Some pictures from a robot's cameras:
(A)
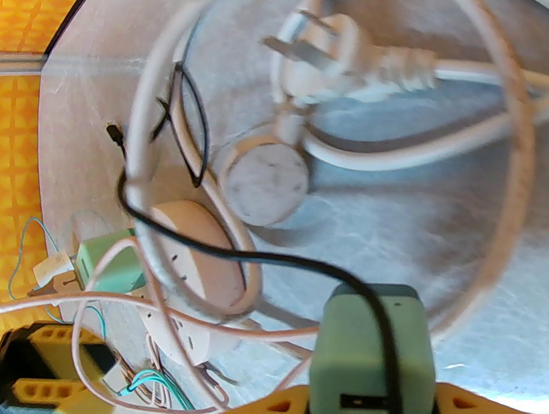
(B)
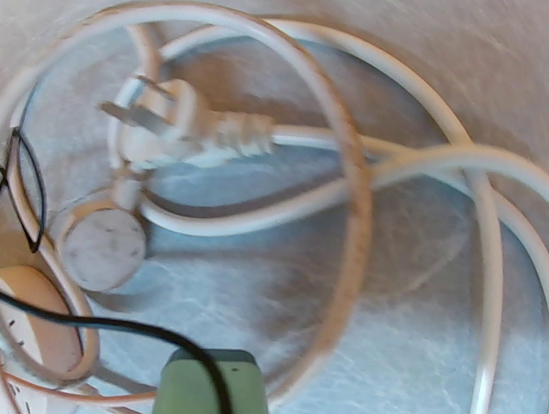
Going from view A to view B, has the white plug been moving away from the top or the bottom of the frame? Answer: the top
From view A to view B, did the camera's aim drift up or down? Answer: up
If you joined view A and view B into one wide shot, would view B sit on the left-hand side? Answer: no
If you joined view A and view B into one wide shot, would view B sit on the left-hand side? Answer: no
